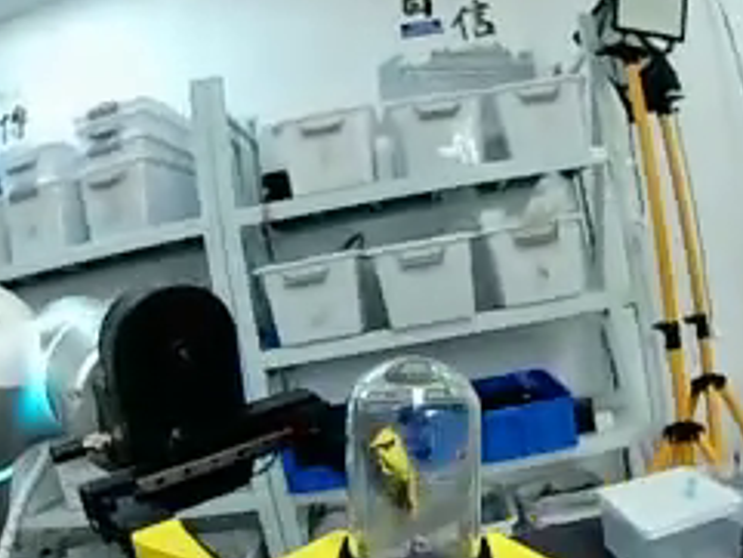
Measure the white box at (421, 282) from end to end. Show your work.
Real span ≈ 26.0 cm
Endpoints: (380, 289), (474, 273)
Apparent span = √((474 − 380)² + (289 − 273)²) = 95 px
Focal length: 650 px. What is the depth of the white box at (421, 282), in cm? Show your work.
Distance = focal length × real span ÷ apparent span = 650 × 26.0 ÷ 95 = 177.9 cm
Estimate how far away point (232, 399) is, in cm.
31.8
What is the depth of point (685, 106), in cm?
238.0
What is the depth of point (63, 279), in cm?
224.6
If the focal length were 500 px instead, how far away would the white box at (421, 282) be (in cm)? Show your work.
Distance = focal length × real span ÷ apparent span = 500 × 26.0 ÷ 95 = 136.8 cm
